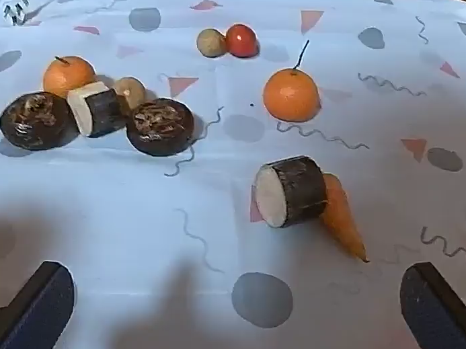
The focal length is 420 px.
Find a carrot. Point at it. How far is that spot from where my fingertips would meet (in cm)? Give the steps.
Where the fingertips would meet: pixel (239, 256), depth ≈ 12.9 cm
Carrot: pixel (336, 215), depth ≈ 22.5 cm
Forward = object depth − fingertip depth = 22.5 − 12.9 = 9.6 cm
Right of the fingertips ≈ 5.5 cm
Down from the fingertips ≈ 0.4 cm
Straight-line distance = √(forward² + right² + down²) = √(9.6² + 5.5² + 0.4²) = 11.1 cm
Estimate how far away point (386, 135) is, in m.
0.308
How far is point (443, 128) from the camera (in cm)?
32.5
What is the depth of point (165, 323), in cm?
17.5
